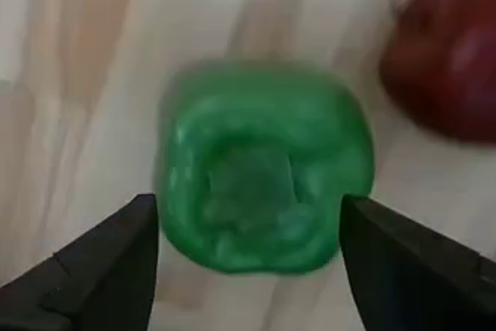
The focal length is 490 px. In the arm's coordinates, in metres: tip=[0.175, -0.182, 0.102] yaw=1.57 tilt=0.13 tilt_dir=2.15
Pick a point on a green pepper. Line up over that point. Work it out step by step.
Green pepper: at (265, 167)
Where the gripper would land: (227, 157)
Offset right in the picture ≈ 0.011 m
Offset up in the picture ≈ -0.003 m
Picture right, in the arm's axes = (cos(yaw), sin(yaw)) = (cos(1.57), sin(1.57)) = (0.001, 1.000)
Picture up, in the arm's axes = (-sin(yaw), cos(yaw)) = (-1.000, 0.001)
Move = offset right × picture right + offset up × picture up = 0.011 × (0.001, 1.000) + (-0.003) × (-1.000, 0.001) = (0.003, 0.011) m
Goal = tip + move = (0.175, -0.182) + (0.003, 0.011) = (0.178, -0.171) m
Length of the move = √(0.003² + 0.011²) = 0.011 m
Lined up already (within 0.02 m)? 0.011 < 0.02, so yes
